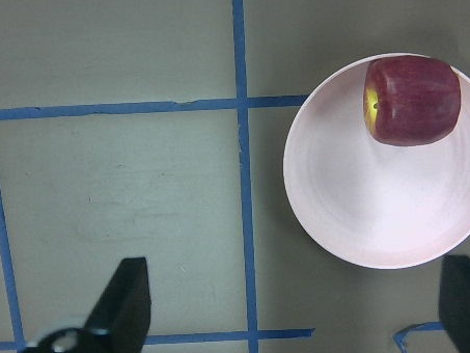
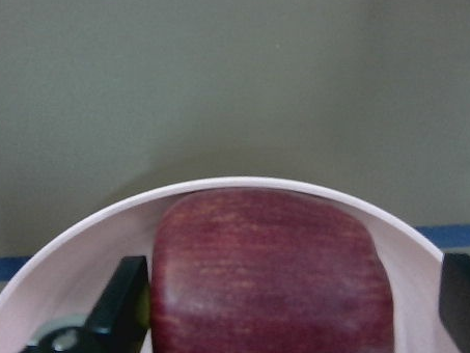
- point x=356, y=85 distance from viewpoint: 17.7 centimetres
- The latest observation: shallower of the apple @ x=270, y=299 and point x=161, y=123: the apple @ x=270, y=299
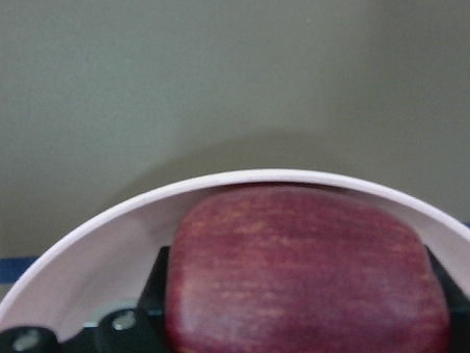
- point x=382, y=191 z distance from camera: 14.0 centimetres
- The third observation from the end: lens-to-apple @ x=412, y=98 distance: 36.8 centimetres
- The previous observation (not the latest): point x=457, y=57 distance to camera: 17.6 centimetres
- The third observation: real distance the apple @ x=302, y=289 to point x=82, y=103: 9.5 centimetres
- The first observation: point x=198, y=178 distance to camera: 46.8 centimetres
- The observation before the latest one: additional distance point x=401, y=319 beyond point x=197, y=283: 6.4 centimetres
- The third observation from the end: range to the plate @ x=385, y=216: 46.5 centimetres
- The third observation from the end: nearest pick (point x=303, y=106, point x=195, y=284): point x=303, y=106
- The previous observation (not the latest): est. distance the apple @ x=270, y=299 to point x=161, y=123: 8.2 centimetres
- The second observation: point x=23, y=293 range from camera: 16.8 centimetres
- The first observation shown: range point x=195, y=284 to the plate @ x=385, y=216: 20.0 centimetres
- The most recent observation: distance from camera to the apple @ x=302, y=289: 11.2 centimetres
